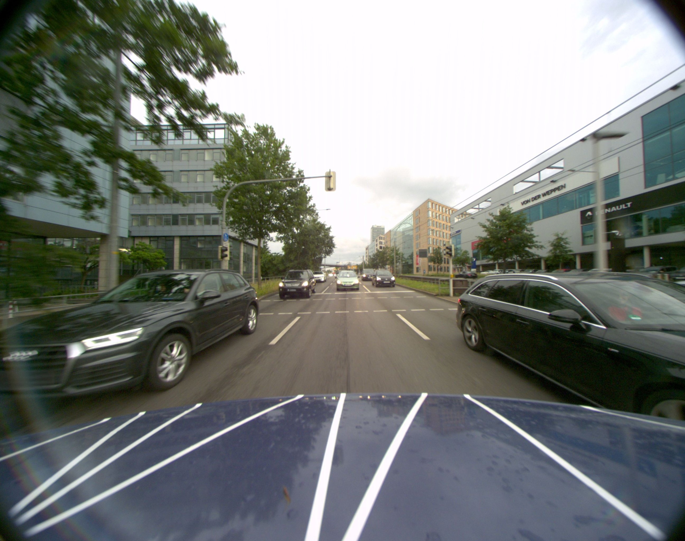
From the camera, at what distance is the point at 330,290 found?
63.7 feet

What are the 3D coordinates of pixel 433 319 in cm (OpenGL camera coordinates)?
(292, -150, -783)

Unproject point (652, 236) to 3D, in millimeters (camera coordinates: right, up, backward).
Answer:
(35247, 4185, -27501)

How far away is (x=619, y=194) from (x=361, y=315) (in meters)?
42.4

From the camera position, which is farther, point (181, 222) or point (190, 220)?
point (190, 220)

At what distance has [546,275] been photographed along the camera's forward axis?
1211 inches

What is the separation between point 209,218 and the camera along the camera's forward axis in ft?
130

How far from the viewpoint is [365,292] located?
17.4 metres

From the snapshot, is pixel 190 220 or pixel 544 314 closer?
pixel 544 314

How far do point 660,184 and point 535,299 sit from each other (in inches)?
1570

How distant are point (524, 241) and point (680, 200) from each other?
13702mm

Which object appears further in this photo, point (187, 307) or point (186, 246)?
point (186, 246)

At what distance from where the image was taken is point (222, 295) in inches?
227

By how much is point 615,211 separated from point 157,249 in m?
64.1

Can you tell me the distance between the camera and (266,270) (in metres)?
60.9

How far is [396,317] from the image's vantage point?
838 cm

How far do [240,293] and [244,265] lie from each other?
40865mm

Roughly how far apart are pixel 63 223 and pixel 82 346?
20.4 metres

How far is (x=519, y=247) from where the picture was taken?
35263 mm

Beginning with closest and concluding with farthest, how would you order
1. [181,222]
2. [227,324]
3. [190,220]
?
[227,324] → [181,222] → [190,220]

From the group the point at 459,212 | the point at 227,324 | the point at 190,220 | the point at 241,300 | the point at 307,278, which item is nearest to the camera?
the point at 227,324

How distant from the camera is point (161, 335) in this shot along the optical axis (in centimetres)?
319

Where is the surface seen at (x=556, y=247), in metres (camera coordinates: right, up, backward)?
(25.53, 3.12, -28.80)
